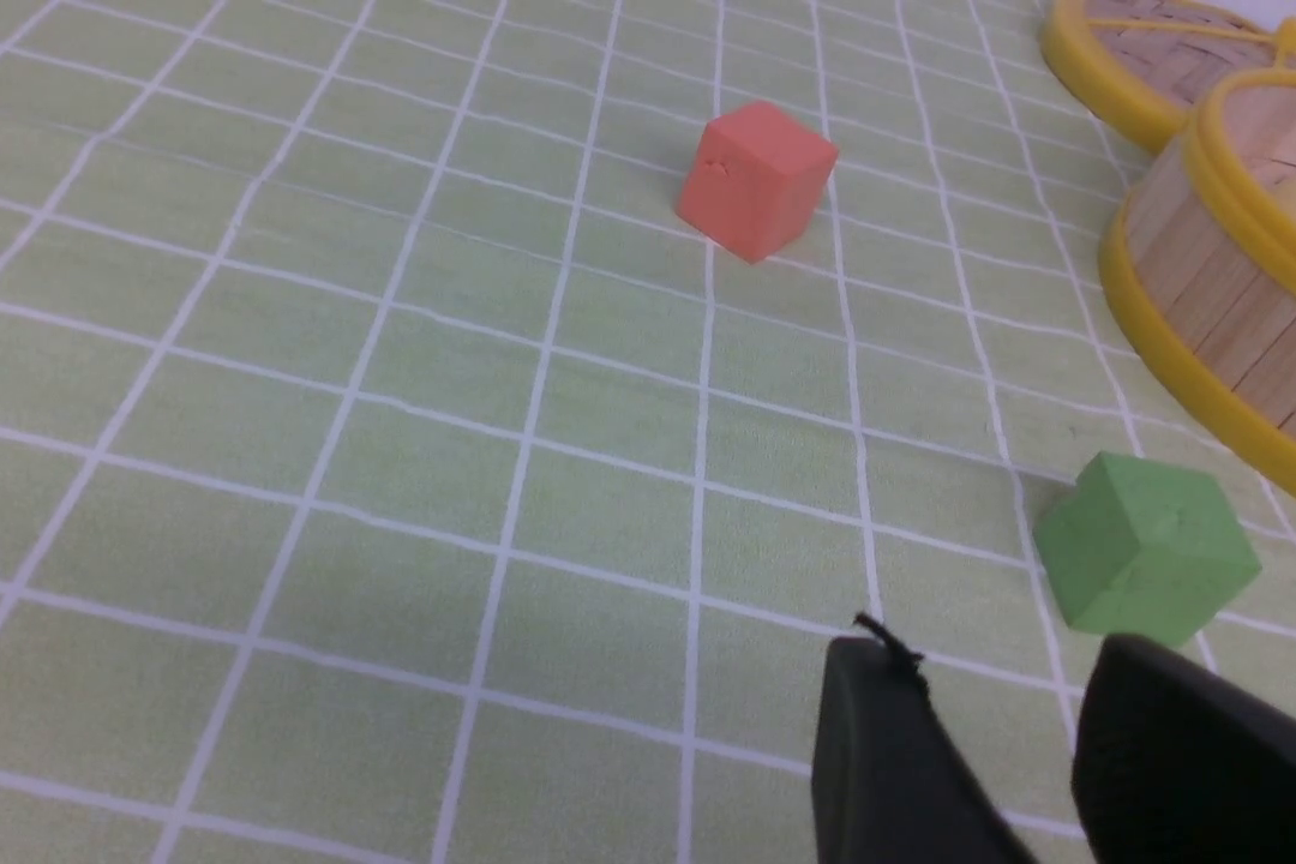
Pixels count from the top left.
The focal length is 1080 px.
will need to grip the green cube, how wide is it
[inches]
2.1 inches
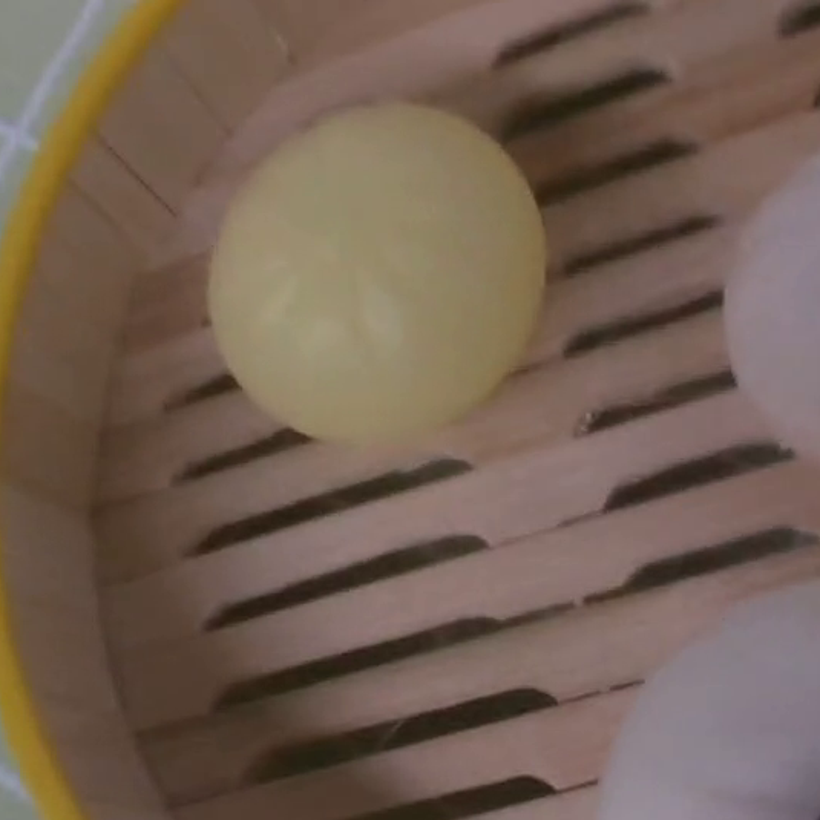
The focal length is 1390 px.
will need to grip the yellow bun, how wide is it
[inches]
2.2 inches
